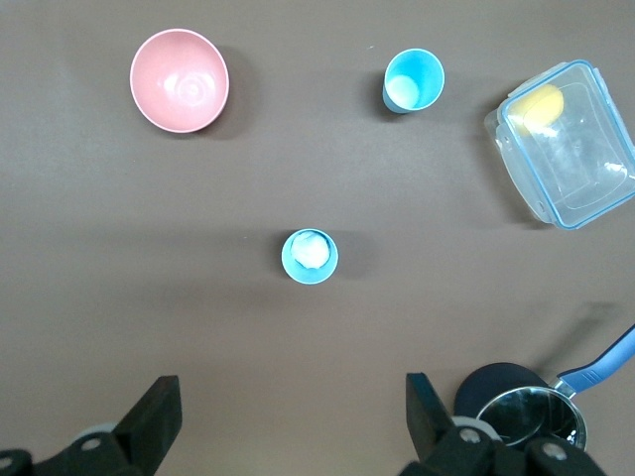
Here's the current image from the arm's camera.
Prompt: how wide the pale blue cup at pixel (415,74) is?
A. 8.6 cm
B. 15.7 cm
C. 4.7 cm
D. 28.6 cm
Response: A.

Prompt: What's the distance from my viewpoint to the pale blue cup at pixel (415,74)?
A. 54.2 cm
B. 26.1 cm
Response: A.

